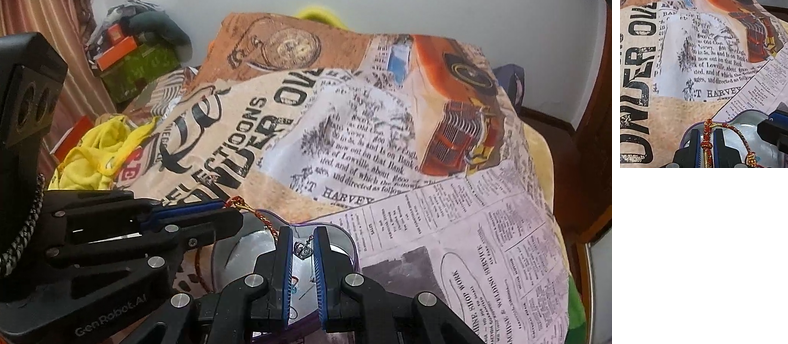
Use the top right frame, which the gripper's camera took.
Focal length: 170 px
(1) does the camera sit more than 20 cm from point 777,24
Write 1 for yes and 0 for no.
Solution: 1
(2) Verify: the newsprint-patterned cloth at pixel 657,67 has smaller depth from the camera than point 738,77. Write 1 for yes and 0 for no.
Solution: 1
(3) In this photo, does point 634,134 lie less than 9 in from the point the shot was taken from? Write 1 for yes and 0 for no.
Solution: 1
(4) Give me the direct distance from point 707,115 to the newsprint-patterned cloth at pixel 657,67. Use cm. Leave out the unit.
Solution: 8.0
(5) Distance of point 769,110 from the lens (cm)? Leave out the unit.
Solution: 21.2
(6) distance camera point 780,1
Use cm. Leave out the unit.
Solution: 174.4
